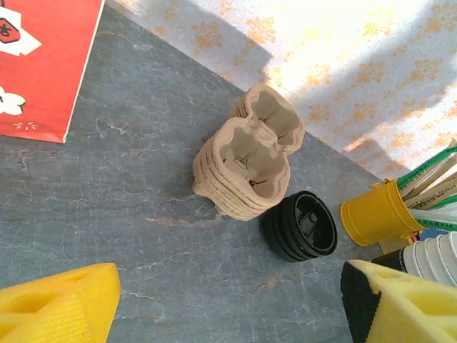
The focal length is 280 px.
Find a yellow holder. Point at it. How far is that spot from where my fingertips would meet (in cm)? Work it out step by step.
Where the fingertips would meet: pixel (228, 276), depth ~ 9.4 cm
Yellow holder: pixel (376, 216), depth ~ 48.5 cm
Forward = object depth - fingertip depth = 48.5 - 9.4 = 39.1 cm
Right of the fingertips ~ 26.3 cm
Down from the fingertips ~ 4.2 cm
Total distance = sqrt(forward**2 + right**2 + down**2) = sqrt(39.1**2 + 26.3**2 + 4.2**2) = 47.3 cm
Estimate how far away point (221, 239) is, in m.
0.361
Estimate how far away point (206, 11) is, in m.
0.460
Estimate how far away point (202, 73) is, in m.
0.496
